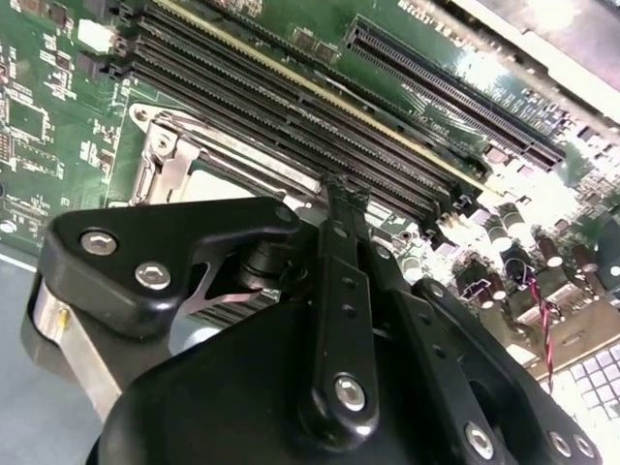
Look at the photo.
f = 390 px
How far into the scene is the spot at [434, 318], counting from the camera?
9.2 centimetres
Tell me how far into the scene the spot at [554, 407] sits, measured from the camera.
8.5 centimetres
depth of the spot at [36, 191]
18.7 centimetres
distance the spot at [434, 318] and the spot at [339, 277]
2.5 centimetres
